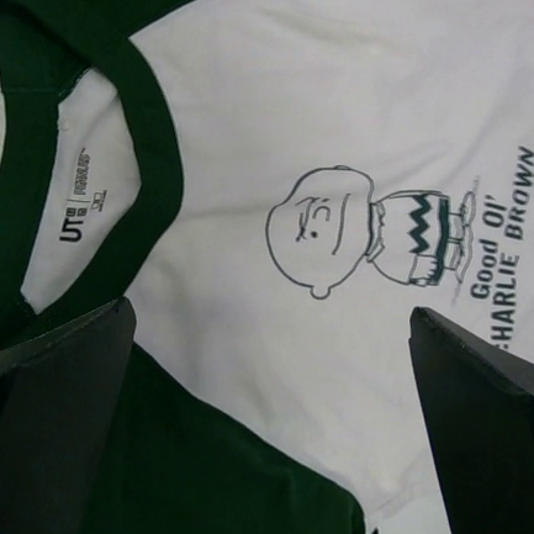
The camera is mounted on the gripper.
Whether the green cloth at pixel (188, 481) is to the gripper's right.

No.

How far from the camera would you say the green cloth at pixel (188, 481) is? Answer in a sentence.

The photo places the green cloth at pixel (188, 481) at a depth of 0.298 m.

